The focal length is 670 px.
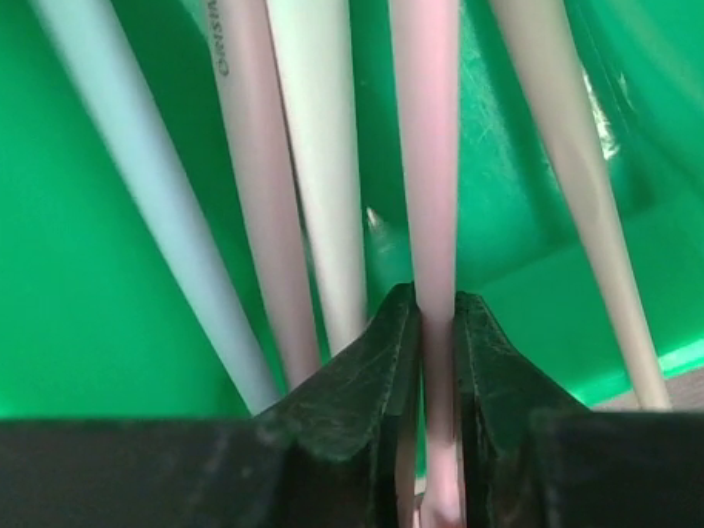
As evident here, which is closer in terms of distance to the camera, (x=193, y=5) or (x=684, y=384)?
(x=193, y=5)

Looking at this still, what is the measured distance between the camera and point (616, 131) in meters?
0.15

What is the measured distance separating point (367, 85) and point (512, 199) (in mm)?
46

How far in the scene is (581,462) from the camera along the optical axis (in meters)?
0.03

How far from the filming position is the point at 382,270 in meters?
0.17

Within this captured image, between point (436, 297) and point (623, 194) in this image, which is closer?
point (436, 297)

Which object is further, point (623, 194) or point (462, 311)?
point (623, 194)

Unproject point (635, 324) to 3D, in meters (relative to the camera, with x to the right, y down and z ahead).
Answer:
(0.058, 0.013, 0.131)

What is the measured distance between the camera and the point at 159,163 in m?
0.13

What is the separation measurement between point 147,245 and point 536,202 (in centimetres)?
8.9

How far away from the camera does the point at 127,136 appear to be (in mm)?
125

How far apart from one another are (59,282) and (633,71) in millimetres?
107

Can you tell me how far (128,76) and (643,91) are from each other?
0.307 ft

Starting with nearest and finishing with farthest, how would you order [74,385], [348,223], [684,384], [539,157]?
[74,385] < [348,223] < [539,157] < [684,384]

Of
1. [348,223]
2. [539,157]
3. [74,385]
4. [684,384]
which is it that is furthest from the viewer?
[684,384]

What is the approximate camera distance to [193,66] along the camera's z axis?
0.487 feet

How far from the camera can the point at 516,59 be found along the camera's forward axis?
5.03 inches

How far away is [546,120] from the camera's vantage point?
0.428ft

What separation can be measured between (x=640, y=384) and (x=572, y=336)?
20mm

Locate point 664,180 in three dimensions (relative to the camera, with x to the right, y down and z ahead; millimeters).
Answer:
(71, -19, 141)

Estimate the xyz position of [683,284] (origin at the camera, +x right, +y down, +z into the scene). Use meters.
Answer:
(0.073, 0.005, 0.138)

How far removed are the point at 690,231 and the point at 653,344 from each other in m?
0.03

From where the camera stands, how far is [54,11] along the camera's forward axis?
0.387 feet
